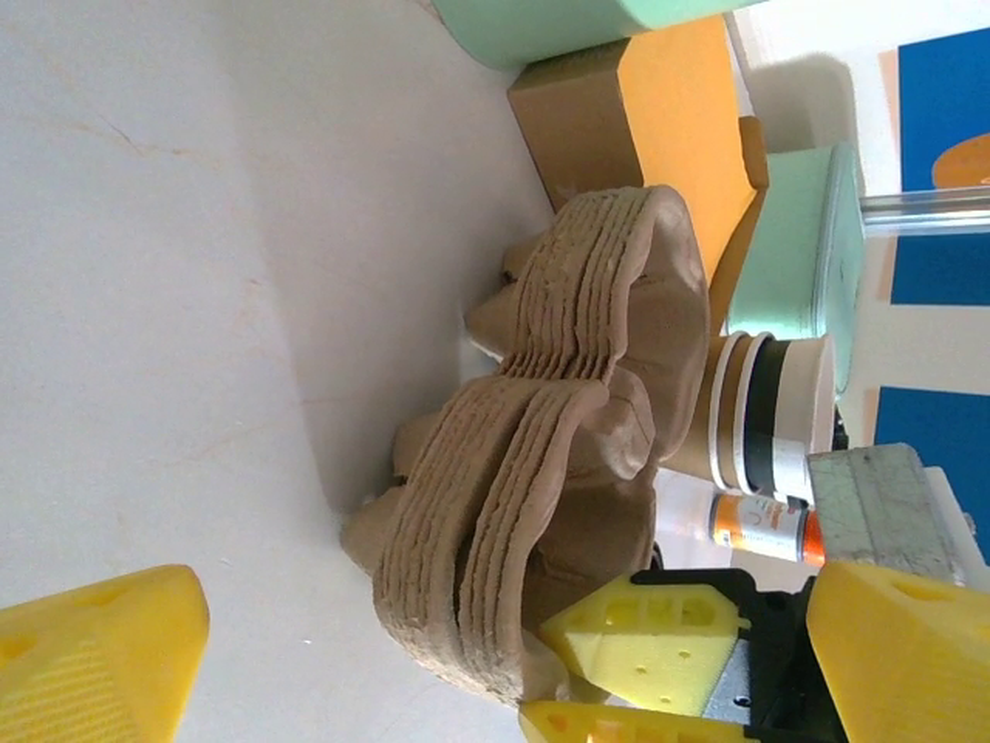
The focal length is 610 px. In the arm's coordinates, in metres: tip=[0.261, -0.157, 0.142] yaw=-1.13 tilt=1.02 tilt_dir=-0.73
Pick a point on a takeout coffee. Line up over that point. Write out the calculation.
Takeout coffee: at (761, 412)
Spot straight below the gripper: (120, 475)
Error right in the picture ≈ 0.231 m
Error up in the picture ≈ -0.009 m (measured parallel to the ground, though from here the point appears above the landing spot)
Picture right, in the arm's axes = (cos(yaw), sin(yaw)) = (cos(-1.13), sin(-1.13)) = (0.427, -0.904)
Picture up, in the arm's axes = (-sin(yaw), cos(yaw)) = (0.904, 0.427)
Move = error right × picture right + error up × picture up = 0.231 × (0.427, -0.904) + (-0.009) × (0.904, 0.427) = (0.091, -0.213) m
Target = tip + move = (0.261, -0.157) + (0.091, -0.213) = (0.352, -0.370) m
Distance to move = √(0.091² + (-0.213)²) = 0.232 m
Lined up to begin with (within 0.02 m)? 0.232 ≥ 0.02, so no
